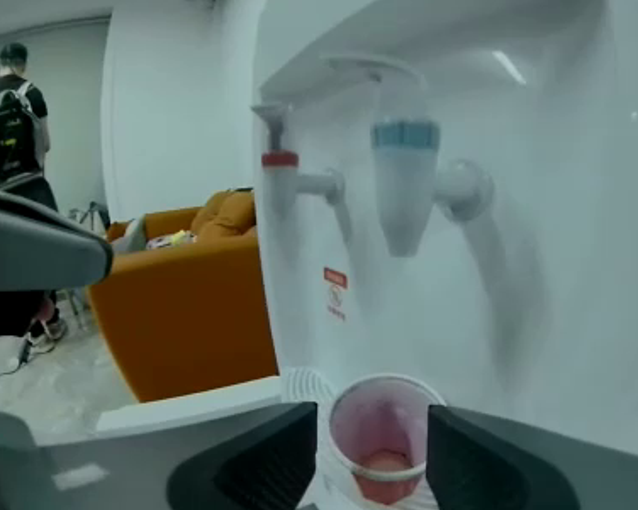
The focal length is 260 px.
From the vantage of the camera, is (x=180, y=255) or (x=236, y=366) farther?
(x=236, y=366)

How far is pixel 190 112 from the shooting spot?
220.9 cm

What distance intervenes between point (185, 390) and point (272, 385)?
1.240ft

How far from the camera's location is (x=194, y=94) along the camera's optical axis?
217.9cm

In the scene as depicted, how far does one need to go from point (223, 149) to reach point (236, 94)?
69.5 cm

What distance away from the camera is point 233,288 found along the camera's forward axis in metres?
0.58

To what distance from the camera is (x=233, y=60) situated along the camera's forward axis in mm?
1747

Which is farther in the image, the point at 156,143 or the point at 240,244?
the point at 156,143

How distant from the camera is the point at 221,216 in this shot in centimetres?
118.8

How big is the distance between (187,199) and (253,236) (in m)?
2.11

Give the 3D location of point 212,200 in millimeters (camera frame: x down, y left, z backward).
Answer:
(-372, 726, -1753)

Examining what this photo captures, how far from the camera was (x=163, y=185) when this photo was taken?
2.25m

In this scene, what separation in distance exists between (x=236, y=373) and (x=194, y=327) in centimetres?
17.1

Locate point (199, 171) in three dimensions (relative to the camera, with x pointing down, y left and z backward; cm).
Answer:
(-77.4, 112.4, -235.2)

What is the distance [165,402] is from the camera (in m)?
0.31

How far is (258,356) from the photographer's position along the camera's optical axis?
64.6 cm
